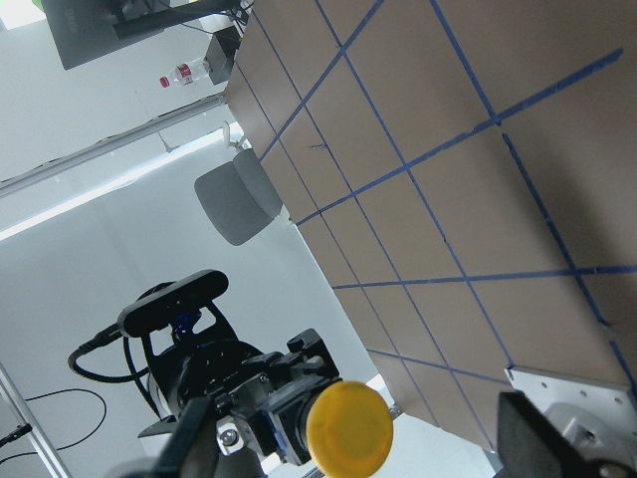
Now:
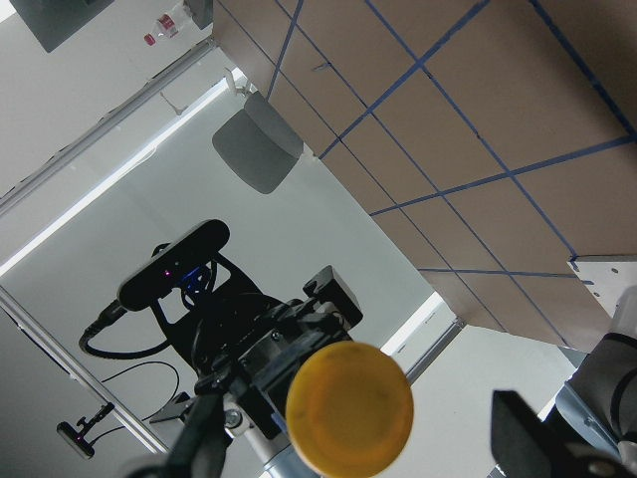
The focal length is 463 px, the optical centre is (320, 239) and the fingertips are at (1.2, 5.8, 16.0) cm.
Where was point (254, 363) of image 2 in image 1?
[241, 399]
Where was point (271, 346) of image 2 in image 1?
[257, 386]
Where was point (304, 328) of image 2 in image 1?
[296, 373]
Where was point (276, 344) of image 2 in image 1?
[261, 385]
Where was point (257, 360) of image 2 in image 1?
[244, 397]
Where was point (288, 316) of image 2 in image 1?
[280, 362]
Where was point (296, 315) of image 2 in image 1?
[289, 362]
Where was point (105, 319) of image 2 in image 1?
[100, 339]
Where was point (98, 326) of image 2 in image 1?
[93, 345]
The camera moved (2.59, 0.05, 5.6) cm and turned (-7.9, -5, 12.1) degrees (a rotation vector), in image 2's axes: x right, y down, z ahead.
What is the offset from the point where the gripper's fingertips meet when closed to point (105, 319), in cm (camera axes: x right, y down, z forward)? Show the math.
Match in image 1: (100, 339)
Lens distortion: small
With the camera's turn undone = (100, 339) rotated by (7.9, 5, -12.1) degrees = (170, 309)
Shift in x = 170 - 105 = 65 px
Pixels from centre = 170 - 320 = -150 px
Depth = (focal length * move right - pixels from centre * move ahead) / shift = (463 * 2.59 - (-150) * 5.6) / 65 = (1199.17 - (-840)) / 65 = 2039.17 / 65 = 31.4 cm
Right of the camera = (x - centre x) * depth / focal length = (105 - 320) * 31.4 / 463 = -14.6 cm
Down from the camera = (y - centre y) * depth / focal length = (319 - 239) * 31.4 / 463 = 5.4 cm
From the fingertips = (right, down, depth) - fingertips = (-14.6, 5.4, 31.4) - (1.2, 5.8, 16.0) = (-15.8, -0.4, 15.4) cm
If I closed now, would that point be between the fingertips? no
